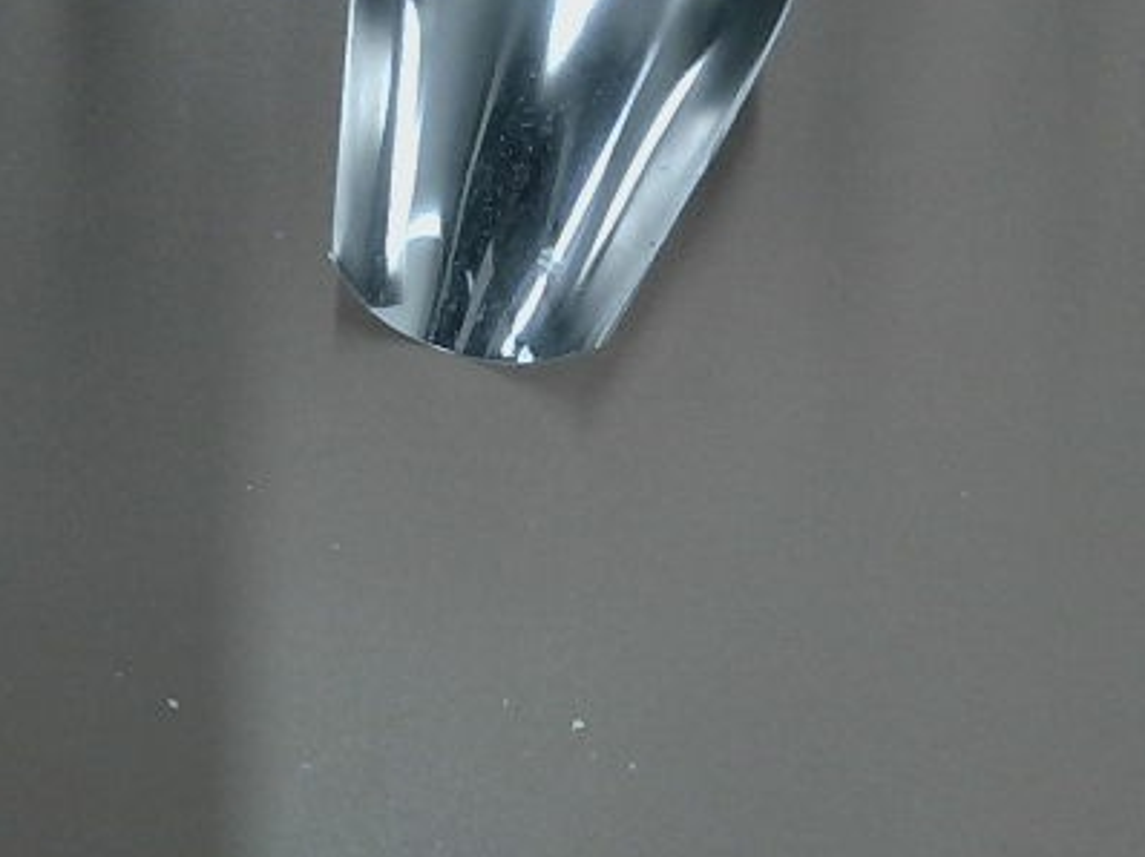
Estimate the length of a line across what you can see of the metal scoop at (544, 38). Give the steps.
Physical span ≈ 9.3 cm
Opposite edges: (353, 15), (761, 66)
Span in pixels = sqrt((761 - 353)^2 + (66 - 15)^2) = 411 px
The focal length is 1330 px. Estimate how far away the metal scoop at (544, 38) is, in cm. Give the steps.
Distance from the camera = focal length * physical span / span in pixels = 1330 * 9.3 / 411 = 30.1 cm
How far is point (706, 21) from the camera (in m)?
0.301
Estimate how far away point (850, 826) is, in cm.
33.6
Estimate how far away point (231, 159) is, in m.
0.330
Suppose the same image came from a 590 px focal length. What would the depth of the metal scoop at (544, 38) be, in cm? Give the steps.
Distance from the camera = focal length * physical span / span in pixels = 590 * 9.3 / 411 = 13.4 cm
